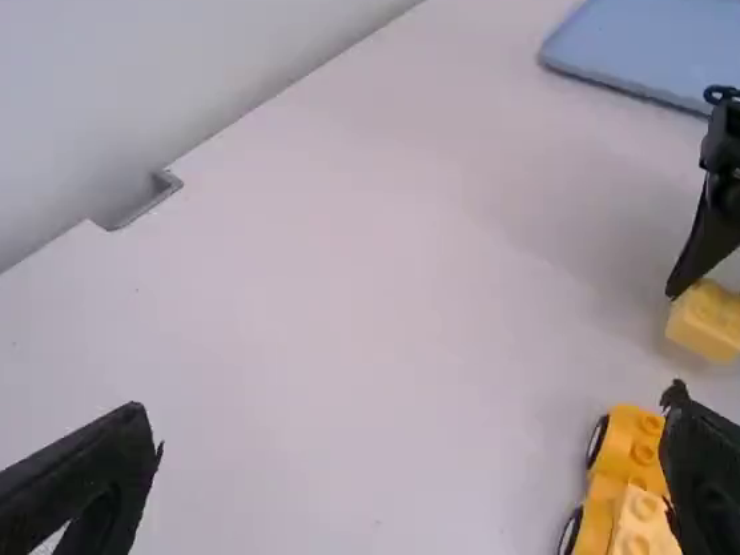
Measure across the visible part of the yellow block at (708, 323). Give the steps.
Physical size ≈ 3.8 cm
Opposite edges: (695, 351), (726, 289)
Apparent size = √((726 - 695)² + (351 - 289)²) = 69 px
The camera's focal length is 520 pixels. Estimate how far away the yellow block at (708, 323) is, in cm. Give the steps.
Distance = focal length × physical size / apparent size = 520 × 3.8 / 69 = 28.6 cm
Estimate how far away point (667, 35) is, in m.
0.559
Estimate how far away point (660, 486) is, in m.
0.232
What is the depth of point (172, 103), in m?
0.427
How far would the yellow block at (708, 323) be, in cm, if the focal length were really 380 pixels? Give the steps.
Distance = focal length × physical size / apparent size = 380 × 3.8 / 69 = 20.9 cm
